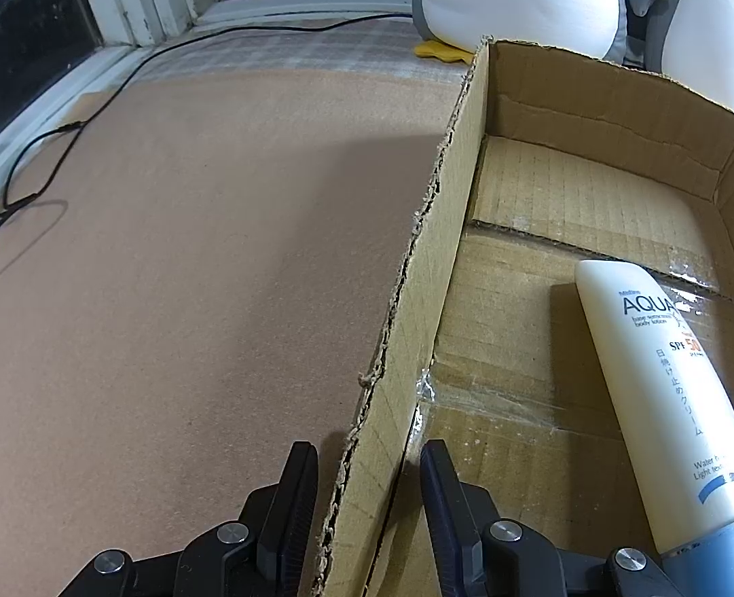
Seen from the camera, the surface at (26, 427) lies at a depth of 144 mm.
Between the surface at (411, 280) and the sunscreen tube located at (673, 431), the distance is 90 mm.
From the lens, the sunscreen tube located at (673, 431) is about 94 mm away.
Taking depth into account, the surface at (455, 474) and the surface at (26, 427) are 193 mm apart.
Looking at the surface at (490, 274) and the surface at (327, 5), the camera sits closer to the surface at (490, 274).
